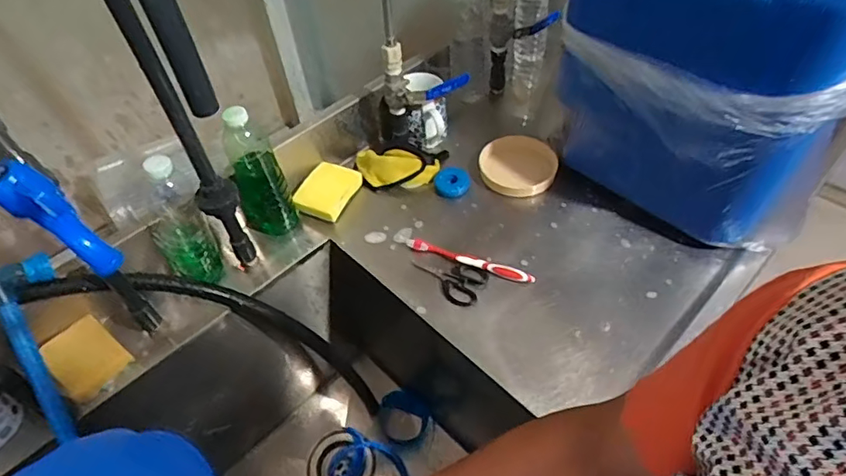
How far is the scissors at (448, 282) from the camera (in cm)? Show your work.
Opposite edges: (412, 262), (487, 283)
Real size across the view ≈ 10.7 cm
Size in the image = √((487 - 412)² + (283 - 262)²) = 78 px
Focal length ≈ 520 px
Depth = focal length · real size / size in the image = 520 · 10.7 / 78 = 71.3 cm
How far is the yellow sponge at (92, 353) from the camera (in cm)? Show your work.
Opposite edges: (58, 384), (112, 335)
Real size across the view ≈ 9.2 cm
Size in the image = √((112 - 58)² + (384 - 335)²) = 73 px
Depth = focal length · real size / size in the image = 520 · 9.2 / 73 = 65.5 cm
